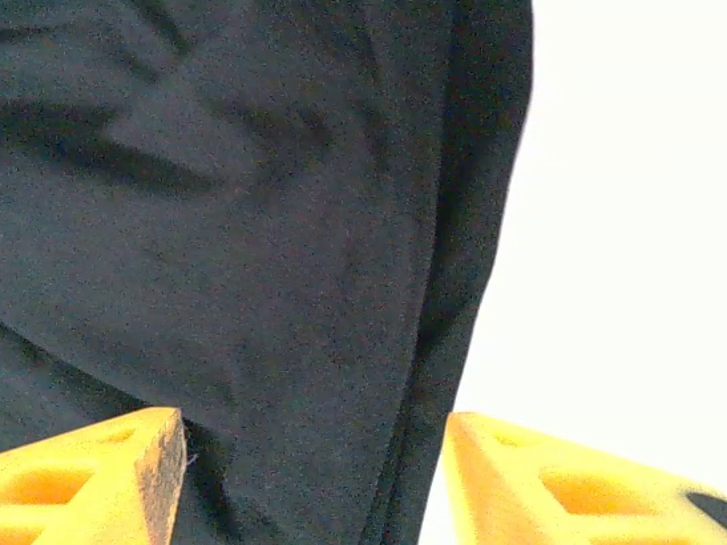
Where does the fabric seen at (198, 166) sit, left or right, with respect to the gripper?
Left.

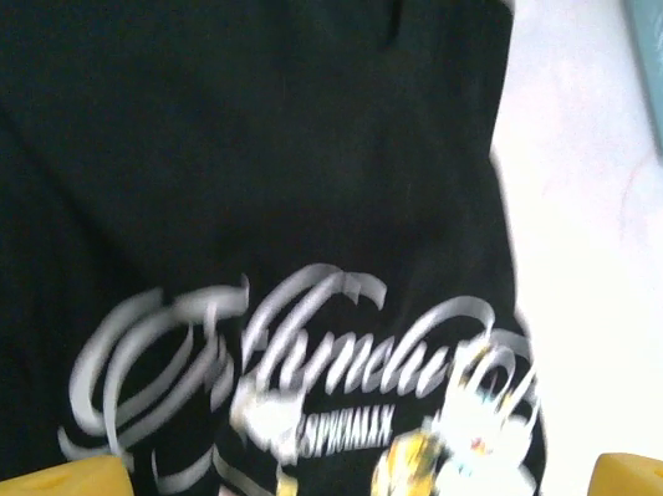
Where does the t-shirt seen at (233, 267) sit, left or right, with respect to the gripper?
Left.

